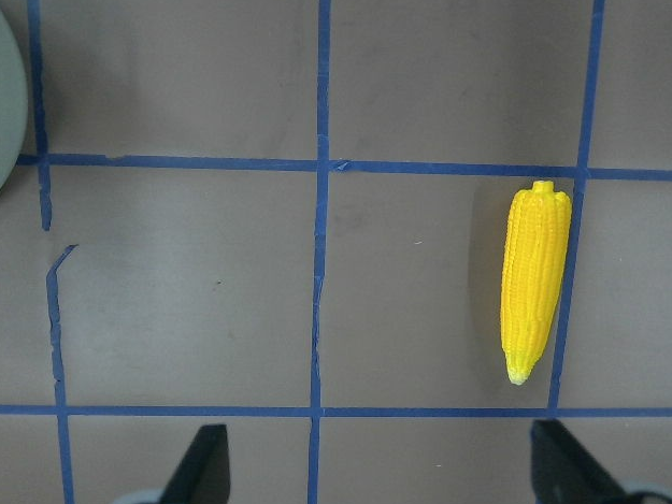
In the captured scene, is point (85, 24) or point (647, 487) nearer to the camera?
point (85, 24)

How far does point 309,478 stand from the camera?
1.667ft

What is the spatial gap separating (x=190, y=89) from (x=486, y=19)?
0.261 meters

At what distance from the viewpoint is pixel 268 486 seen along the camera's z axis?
1.667 ft

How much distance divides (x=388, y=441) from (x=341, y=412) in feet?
0.192

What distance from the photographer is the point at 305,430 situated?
497 millimetres

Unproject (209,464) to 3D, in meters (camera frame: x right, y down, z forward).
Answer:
(-0.032, 0.053, 0.125)

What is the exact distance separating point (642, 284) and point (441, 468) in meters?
0.270

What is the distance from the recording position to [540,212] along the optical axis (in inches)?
16.29

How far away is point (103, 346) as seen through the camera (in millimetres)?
471

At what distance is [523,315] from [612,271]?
0.115 m

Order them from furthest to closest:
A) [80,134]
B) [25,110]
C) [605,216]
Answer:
1. [605,216]
2. [80,134]
3. [25,110]

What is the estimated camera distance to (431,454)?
0.508 m

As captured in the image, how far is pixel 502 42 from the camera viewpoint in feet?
1.417

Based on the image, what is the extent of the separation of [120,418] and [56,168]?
244mm

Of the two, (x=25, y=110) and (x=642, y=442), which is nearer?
(x=25, y=110)

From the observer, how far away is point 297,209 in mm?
453

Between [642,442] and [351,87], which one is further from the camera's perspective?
[642,442]

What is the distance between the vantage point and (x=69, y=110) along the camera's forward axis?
1.408ft

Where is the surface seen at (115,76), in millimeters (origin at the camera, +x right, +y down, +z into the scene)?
(-187, -149, 425)

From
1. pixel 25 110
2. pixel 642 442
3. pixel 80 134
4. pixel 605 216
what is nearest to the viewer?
pixel 25 110

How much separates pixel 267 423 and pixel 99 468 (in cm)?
17.4

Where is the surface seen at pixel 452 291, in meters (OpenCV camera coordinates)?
(0.111, 0.038, 0.475)
